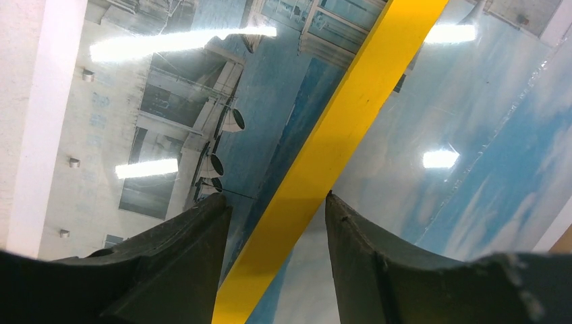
Query: Depth reading at pixel x=432, y=59? (in centimeters)
Result: 13.9
Query: How far back from the lens is pixel x=444, y=248? (in centimeters)
Result: 17.7
Query: distance from camera to pixel x=342, y=90? (in centimeters)
Result: 12.1
Query: Depth reading at pixel x=98, y=72? (in centimeters)
Result: 12.7
